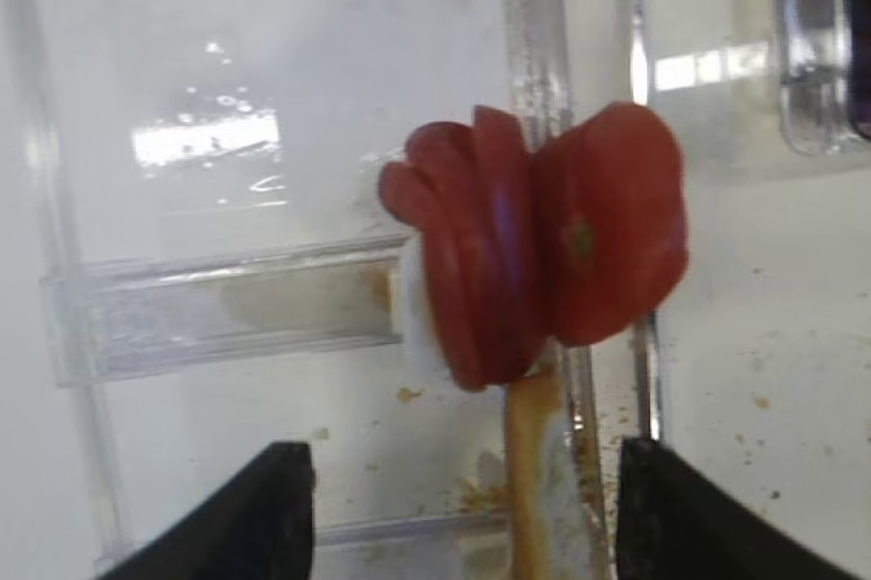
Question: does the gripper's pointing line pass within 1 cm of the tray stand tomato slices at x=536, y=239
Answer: No.

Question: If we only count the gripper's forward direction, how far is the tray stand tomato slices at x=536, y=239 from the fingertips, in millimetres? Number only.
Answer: 104

